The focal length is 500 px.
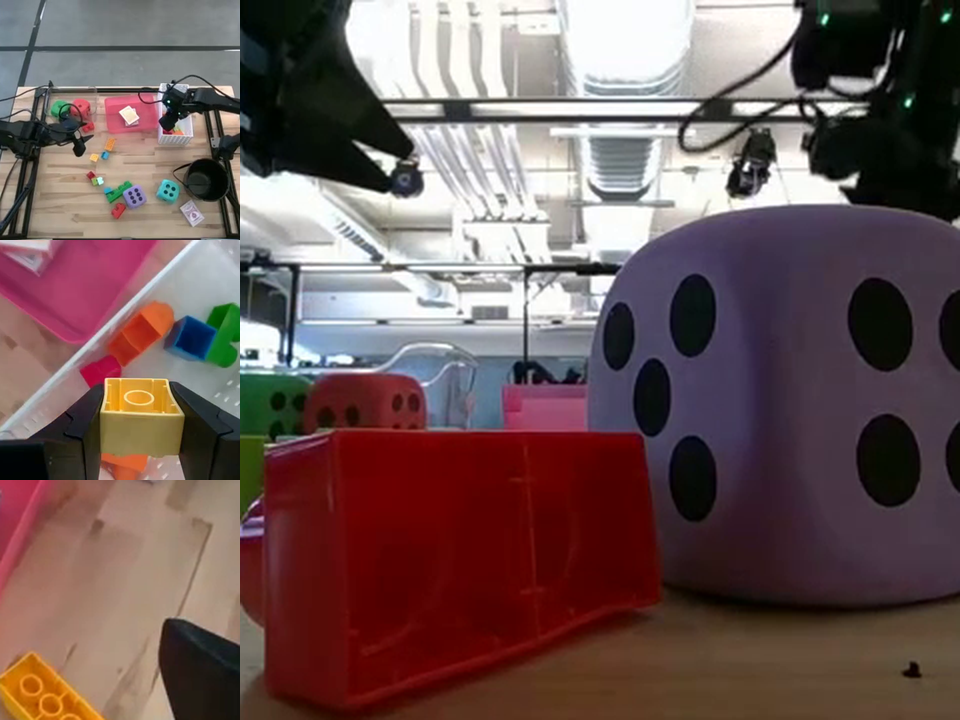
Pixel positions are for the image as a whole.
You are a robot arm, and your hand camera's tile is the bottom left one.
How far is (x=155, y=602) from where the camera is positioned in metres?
0.385

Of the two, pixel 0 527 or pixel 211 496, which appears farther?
pixel 211 496

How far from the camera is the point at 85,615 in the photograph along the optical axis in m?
0.363

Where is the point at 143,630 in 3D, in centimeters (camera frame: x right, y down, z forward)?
(1.4, 2.1, 36.8)

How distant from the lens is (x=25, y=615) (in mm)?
351

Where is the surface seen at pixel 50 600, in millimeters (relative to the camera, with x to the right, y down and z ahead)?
(-50, 0, 363)

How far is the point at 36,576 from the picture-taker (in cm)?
37.2

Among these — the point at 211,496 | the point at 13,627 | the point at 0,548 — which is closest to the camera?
the point at 13,627

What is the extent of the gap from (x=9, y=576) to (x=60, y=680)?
9.9 centimetres

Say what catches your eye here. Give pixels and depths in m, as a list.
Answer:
- orange brick (55,711): 0.301 m

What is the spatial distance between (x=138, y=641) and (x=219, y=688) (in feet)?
0.882

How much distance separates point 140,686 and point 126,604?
6.3cm

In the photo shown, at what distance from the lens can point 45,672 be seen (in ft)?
1.006

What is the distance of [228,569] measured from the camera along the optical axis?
1.375 feet

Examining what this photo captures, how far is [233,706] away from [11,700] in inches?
8.66

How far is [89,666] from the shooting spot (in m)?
0.341

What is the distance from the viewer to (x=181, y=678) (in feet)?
0.343

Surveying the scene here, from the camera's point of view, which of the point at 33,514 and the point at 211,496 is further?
the point at 211,496
